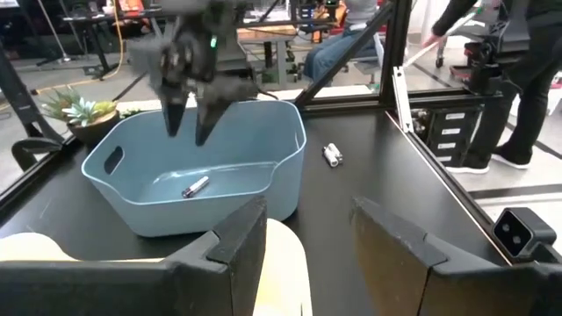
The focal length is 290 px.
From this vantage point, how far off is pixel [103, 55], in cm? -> The camera is 456.1 cm from pixel [103, 55].
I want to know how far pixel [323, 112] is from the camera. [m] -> It's roughly 0.796 m from the lens.
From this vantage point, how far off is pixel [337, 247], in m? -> It's roughly 0.396 m from the lens.
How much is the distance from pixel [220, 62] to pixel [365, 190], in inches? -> Straight line: 12.6 in.
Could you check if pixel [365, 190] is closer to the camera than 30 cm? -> no
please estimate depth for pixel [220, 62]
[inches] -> About 13.9 in from the camera.
